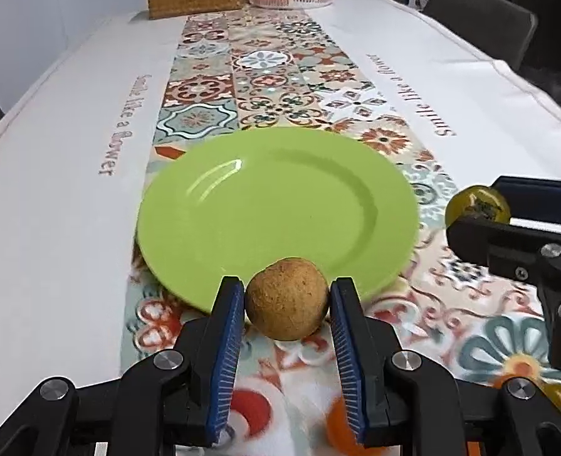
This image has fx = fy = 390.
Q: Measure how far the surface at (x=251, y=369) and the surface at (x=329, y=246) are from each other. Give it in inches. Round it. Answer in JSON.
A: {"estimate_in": 4}
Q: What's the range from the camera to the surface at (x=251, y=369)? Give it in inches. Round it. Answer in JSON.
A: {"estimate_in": 9}
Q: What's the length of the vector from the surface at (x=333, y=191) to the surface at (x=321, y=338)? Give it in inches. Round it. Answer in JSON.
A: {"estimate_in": 6}
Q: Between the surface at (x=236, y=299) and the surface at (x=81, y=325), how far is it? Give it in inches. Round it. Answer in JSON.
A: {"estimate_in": 8}
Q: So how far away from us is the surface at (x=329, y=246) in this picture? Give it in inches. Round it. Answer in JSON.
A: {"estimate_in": 11}
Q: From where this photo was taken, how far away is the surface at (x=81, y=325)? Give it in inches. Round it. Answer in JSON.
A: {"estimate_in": 10}
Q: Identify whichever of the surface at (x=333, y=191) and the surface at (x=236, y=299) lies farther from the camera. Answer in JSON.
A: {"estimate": "surface at (x=333, y=191)"}
